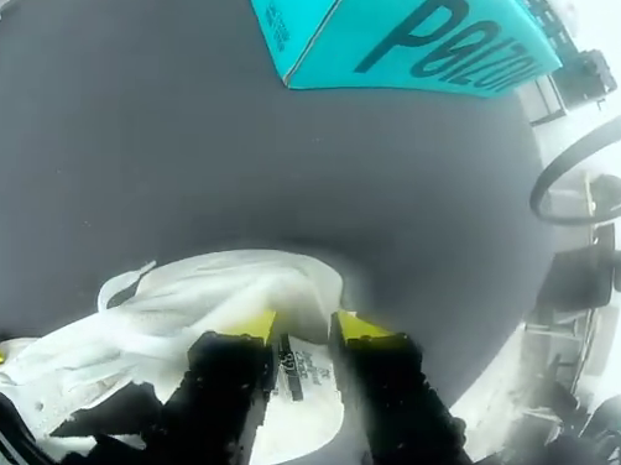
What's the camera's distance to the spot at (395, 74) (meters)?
That's 0.195 m.
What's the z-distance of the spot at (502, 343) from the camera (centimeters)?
Maybe 29.7 cm.
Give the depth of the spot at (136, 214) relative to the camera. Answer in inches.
Close to 5.4 in.
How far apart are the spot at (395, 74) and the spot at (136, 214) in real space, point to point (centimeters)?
Roughly 23.5 cm.
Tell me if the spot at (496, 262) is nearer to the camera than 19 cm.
no
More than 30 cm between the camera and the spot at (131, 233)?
no
